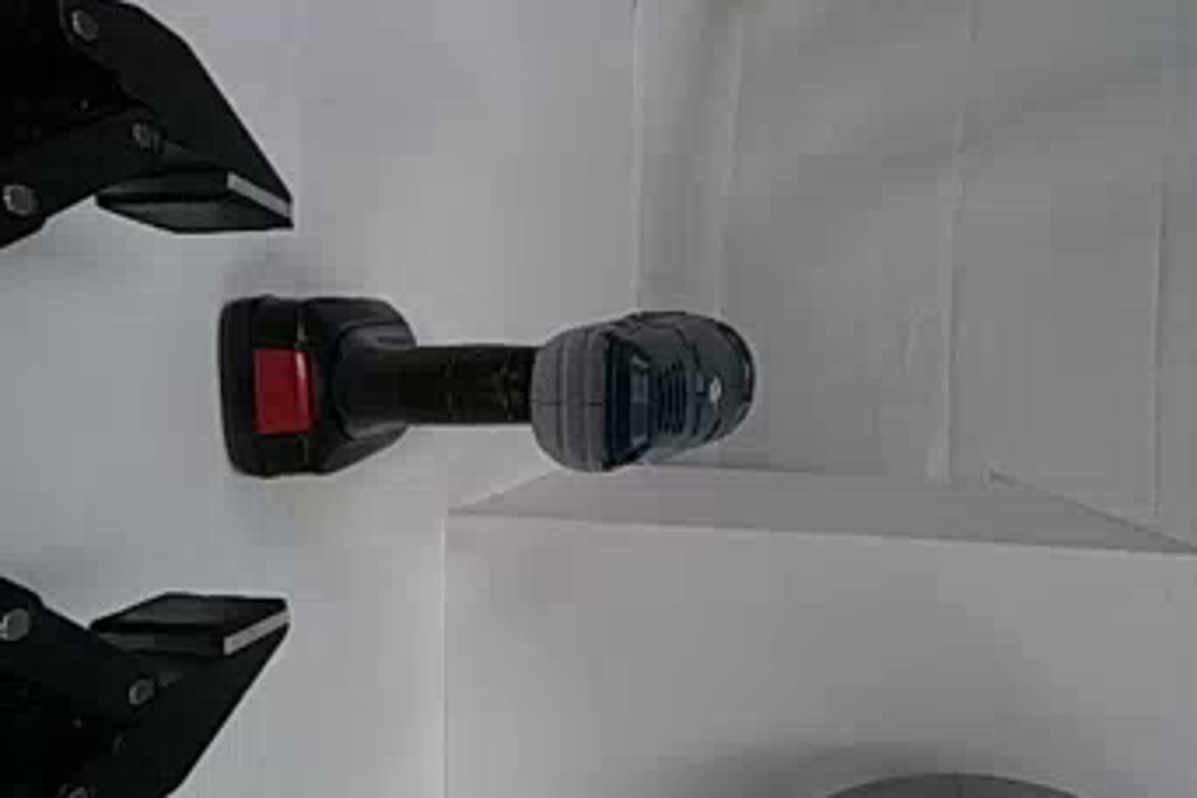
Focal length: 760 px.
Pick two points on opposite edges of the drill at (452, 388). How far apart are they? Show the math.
Actual span ≈ 18.3 cm
Edge pixels: (222, 388), (754, 388)
Span in pixels = 754 - 222 = 532 px
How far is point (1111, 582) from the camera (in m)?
0.37
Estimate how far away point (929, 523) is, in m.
0.43
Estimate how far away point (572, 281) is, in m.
0.71
